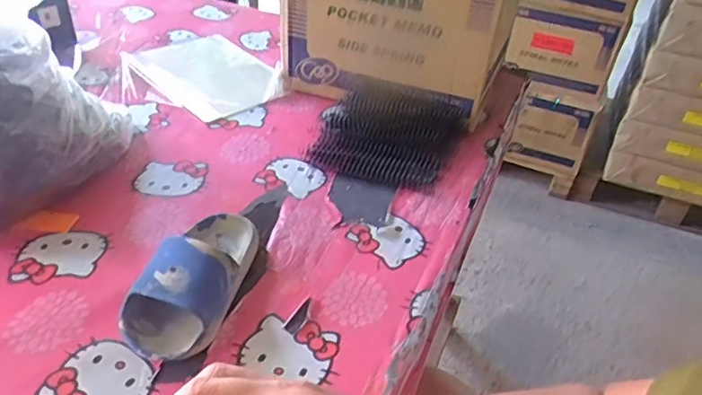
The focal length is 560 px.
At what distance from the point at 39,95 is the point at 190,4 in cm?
64.6

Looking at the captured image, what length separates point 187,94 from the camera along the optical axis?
858mm

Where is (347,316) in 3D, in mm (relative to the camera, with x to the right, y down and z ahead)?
(-3, 110, 515)

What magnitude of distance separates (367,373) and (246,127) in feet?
1.392

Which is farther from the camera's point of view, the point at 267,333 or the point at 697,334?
the point at 697,334

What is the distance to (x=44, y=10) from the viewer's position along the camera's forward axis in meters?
0.862

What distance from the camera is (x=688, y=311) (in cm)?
169.6

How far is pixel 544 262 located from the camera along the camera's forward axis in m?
1.811

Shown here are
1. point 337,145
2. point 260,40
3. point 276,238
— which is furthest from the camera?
point 260,40

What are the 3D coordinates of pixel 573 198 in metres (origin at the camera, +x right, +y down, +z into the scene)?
(0.828, 0.005, 2.071)

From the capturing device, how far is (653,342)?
1638mm

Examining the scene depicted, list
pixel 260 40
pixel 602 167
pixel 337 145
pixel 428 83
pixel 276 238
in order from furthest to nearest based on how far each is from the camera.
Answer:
pixel 602 167 → pixel 260 40 → pixel 428 83 → pixel 337 145 → pixel 276 238

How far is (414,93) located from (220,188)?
31.7 centimetres

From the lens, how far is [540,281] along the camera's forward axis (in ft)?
5.822

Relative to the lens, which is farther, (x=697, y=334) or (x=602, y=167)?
(x=602, y=167)

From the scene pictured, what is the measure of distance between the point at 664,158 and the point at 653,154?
0.118 ft

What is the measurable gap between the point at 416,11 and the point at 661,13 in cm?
139.9

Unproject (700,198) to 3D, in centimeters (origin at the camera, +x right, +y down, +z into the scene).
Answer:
(117.2, 0.5, 186.2)

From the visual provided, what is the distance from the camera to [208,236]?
1.877 feet

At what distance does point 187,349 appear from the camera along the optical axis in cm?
45.4

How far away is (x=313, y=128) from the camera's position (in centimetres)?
75.6

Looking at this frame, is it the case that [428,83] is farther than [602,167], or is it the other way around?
[602,167]

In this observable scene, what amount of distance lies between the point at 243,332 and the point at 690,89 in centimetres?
173.1
